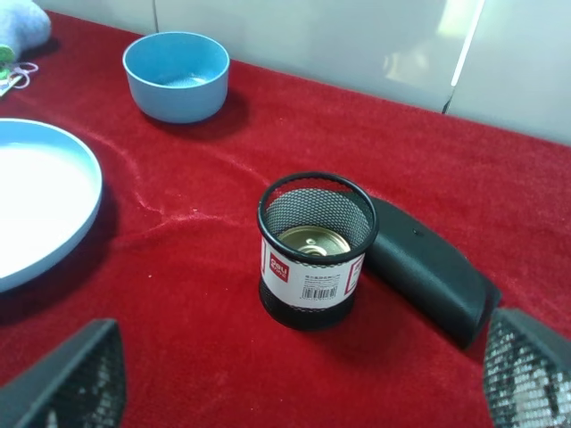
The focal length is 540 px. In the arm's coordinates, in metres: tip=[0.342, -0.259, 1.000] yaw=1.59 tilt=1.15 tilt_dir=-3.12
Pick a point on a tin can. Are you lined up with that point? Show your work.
Tin can: pixel (312, 242)
Spot straight below the gripper: below the picture
Gap right in the picture ≈ 0.029 m
Gap up in the picture ≈ 0.226 m
Picture right, in the arm's axes = (cos(yaw), sin(yaw)) = (cos(1.59), sin(1.59)) = (-0.019, 1.000)
Picture up, in the arm's axes = (-sin(yaw), cos(yaw)) = (-1.000, -0.019)
Move = gap right * picture right + gap up * picture up = 0.029 * (-0.019, 1.000) + 0.226 * (-1.000, -0.019) = (-0.227, 0.025) m
Target = tip + move = (0.342, -0.259) + (-0.227, 0.025) = (0.115, -0.234) m
Length of the move = sqrt((-0.227)^2 + 0.025^2) = 0.228 m
Lined up (within 0.02 m)? 0.228 >= 0.02, so no
